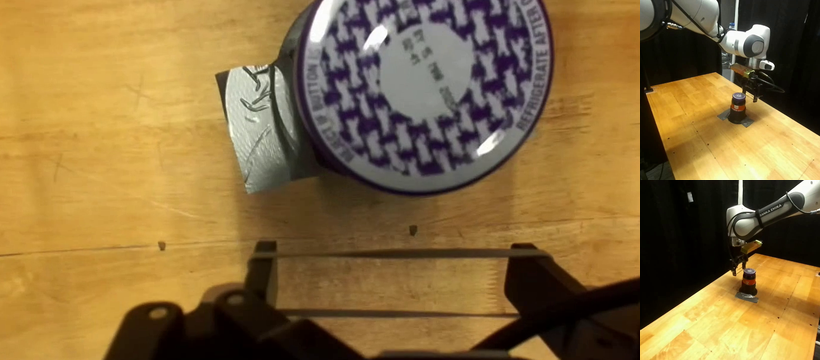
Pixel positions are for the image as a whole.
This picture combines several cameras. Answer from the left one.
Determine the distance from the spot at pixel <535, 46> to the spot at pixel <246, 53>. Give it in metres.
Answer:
About 0.165 m.
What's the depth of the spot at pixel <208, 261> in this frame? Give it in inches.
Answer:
About 10.3 in.
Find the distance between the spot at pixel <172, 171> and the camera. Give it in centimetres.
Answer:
About 25.2 cm.
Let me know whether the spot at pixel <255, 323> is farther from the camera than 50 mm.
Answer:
Yes.
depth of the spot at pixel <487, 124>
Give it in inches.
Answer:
About 4.3 in.
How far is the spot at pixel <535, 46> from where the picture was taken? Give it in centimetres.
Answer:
About 10.7 cm.
